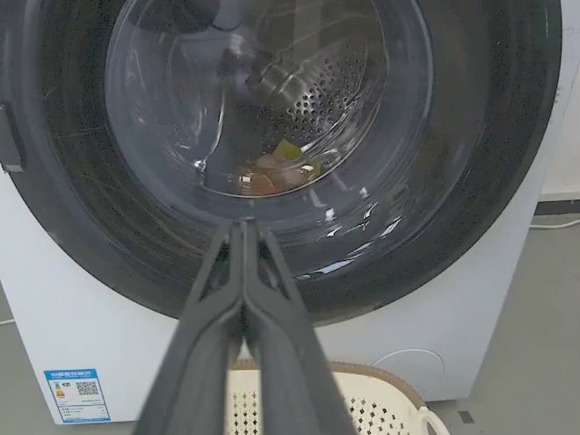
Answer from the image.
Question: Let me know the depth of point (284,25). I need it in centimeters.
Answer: 39.7 cm

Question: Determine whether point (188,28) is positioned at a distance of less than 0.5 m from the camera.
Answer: yes

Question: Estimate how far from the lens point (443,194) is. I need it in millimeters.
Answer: 428 mm

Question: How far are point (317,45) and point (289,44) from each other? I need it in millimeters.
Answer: 27 mm

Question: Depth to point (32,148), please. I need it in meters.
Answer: 0.361 m

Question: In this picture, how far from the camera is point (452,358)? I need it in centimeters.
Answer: 60.9 cm

